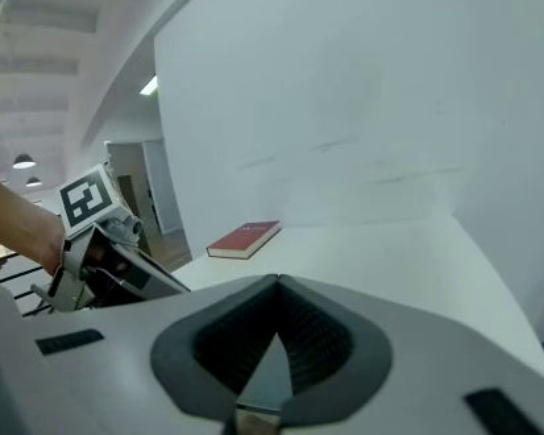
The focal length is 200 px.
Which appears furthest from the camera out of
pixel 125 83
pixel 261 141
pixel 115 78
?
pixel 125 83

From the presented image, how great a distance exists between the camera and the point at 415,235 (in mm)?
469

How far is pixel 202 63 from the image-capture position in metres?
0.792

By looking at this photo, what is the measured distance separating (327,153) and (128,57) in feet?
5.701

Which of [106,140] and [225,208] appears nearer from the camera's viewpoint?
[225,208]

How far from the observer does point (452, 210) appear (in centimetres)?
48.3

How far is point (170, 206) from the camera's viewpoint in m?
4.772

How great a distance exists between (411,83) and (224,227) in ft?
3.199

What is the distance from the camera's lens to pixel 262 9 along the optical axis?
21.82 inches

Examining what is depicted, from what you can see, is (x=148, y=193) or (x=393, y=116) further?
(x=148, y=193)

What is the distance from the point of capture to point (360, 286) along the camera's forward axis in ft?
1.174

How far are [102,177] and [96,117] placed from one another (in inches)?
114.22

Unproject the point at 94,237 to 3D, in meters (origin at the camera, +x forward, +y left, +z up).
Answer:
(0.167, 0.179, -0.027)

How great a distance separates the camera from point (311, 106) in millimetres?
609

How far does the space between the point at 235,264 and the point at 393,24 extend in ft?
2.933

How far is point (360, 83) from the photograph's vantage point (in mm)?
505

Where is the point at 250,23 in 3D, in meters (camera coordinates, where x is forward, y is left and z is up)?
(0.600, 0.095, 0.807)

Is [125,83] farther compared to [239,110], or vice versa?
[125,83]

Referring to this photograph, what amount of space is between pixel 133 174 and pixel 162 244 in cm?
190.4

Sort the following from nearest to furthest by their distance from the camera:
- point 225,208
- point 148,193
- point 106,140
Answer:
1. point 225,208
2. point 106,140
3. point 148,193

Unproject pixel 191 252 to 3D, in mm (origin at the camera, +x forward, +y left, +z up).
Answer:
(1254, 515, -234)

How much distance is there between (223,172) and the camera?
2.979 ft

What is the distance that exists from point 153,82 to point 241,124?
3.277 meters
